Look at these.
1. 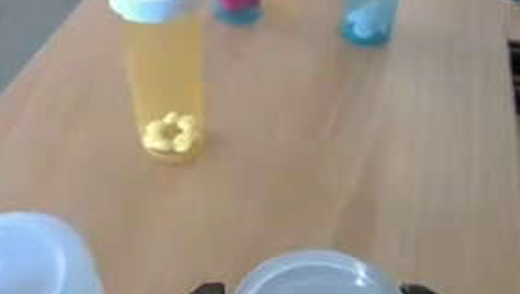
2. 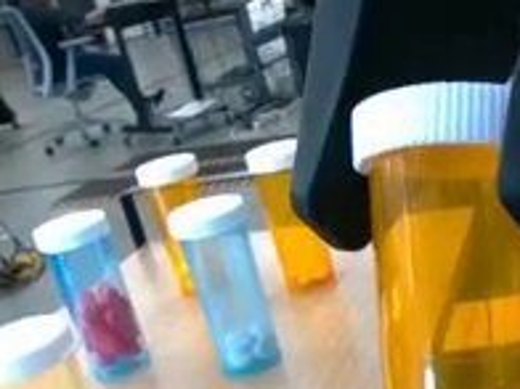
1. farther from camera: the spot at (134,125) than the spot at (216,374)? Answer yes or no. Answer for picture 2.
yes
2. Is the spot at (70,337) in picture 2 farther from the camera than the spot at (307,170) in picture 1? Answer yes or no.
yes
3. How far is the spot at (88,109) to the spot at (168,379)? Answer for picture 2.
about 555.9 cm
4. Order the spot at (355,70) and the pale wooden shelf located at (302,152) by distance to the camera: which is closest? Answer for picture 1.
the pale wooden shelf located at (302,152)
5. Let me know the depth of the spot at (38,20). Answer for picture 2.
about 549.2 cm
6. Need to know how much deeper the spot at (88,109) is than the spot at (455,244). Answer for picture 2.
about 566.7 cm
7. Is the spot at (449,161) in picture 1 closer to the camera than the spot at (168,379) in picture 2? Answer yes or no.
yes
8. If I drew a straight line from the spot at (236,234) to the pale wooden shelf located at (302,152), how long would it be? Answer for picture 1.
about 3.9 cm
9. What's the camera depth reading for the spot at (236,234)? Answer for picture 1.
about 16.6 cm
